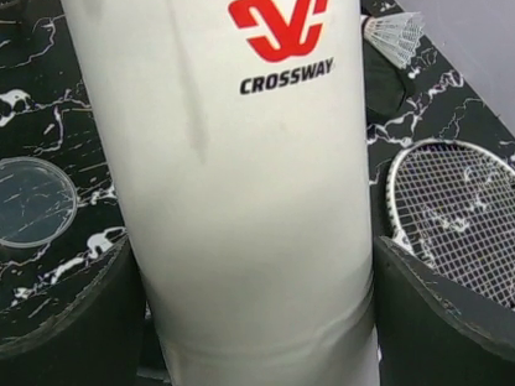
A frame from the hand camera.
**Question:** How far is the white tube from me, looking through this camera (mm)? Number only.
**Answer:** 89

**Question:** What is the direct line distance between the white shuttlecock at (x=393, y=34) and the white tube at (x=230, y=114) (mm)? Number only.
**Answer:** 511

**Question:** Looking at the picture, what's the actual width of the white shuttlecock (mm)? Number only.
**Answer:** 57

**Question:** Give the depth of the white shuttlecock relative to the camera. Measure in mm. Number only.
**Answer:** 551

